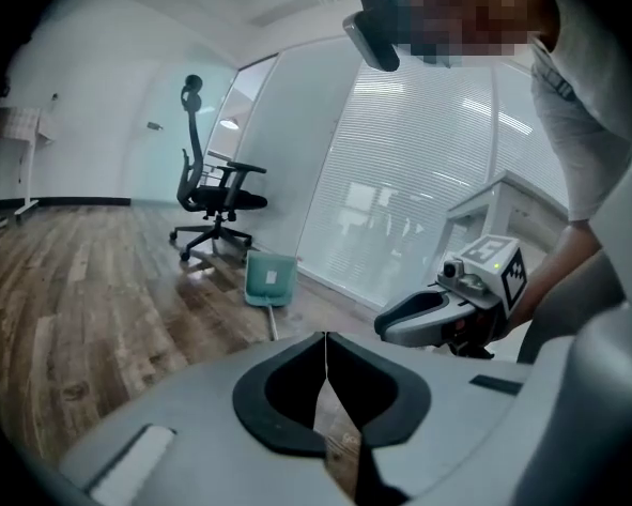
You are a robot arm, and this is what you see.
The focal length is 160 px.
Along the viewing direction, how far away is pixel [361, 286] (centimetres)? About 105.0cm.
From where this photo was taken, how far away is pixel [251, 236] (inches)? About 57.0in.
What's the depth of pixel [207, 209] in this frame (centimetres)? About 97.2cm.
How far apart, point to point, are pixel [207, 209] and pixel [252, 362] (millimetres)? About 1201mm.
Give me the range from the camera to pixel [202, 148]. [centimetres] About 181.7cm.
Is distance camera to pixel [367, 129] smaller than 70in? Yes.
